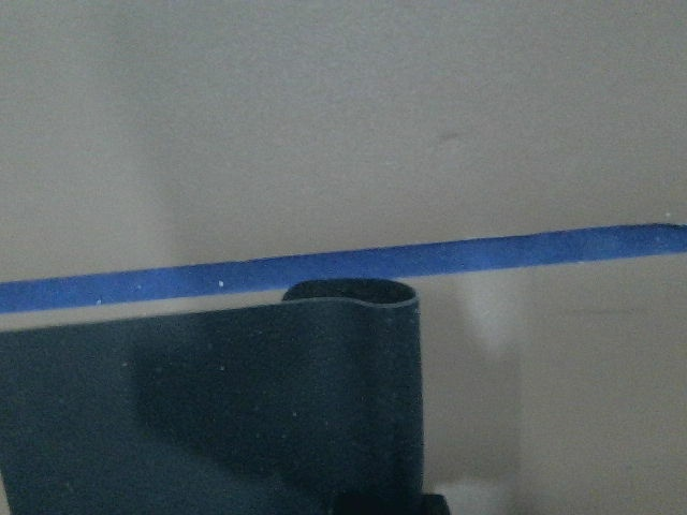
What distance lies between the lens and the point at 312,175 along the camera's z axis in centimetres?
15.1

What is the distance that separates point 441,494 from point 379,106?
129mm

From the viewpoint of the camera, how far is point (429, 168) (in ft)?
0.49

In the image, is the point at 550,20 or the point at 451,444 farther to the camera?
the point at 451,444

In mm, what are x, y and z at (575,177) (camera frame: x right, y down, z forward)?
(69, -23, 148)

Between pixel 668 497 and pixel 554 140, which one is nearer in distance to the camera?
pixel 554 140

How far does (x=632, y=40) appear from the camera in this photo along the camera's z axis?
14.1cm

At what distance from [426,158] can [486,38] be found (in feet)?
0.12

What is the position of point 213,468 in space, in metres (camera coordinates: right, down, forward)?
(-0.042, 0.067, 0.157)

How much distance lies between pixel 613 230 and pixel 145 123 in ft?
0.48

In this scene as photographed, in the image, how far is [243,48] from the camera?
14.5cm

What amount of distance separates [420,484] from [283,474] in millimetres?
43

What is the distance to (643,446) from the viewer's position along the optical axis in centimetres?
16.4

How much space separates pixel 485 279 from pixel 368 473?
2.78 inches

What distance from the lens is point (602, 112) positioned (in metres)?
0.14

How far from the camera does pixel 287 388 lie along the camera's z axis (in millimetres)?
152

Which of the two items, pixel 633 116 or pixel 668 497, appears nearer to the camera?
pixel 633 116

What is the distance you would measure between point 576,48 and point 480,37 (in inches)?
1.10

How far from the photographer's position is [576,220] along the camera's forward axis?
15.1cm

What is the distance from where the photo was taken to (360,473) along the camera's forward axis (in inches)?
6.08

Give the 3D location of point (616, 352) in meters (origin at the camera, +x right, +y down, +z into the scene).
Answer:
(0.087, 0.031, 0.158)
